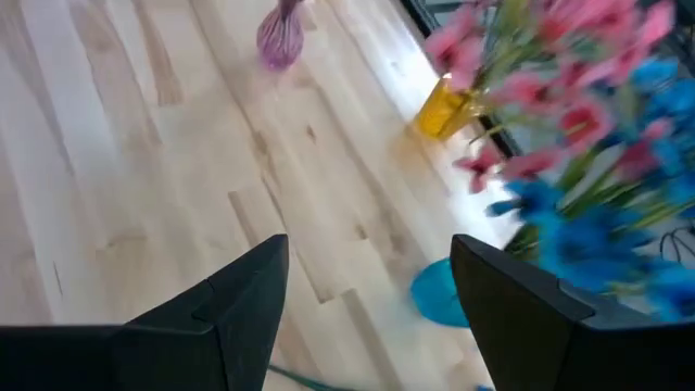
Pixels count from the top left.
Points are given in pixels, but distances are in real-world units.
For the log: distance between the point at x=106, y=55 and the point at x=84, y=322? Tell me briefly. My estimate is 0.304 meters.
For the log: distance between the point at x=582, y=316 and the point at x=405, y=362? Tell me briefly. My estimate is 0.362 meters.
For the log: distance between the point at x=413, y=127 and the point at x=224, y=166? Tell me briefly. My estimate is 0.272 meters.
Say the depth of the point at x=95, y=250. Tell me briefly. Approximately 0.336 meters.
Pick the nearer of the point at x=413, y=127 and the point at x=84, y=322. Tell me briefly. It's the point at x=84, y=322.
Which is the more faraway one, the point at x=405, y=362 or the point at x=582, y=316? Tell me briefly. That's the point at x=405, y=362.
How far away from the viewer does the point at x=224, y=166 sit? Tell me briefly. The camera is 0.408 meters from the point at x=224, y=166.
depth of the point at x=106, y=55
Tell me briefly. Close to 0.419 meters.
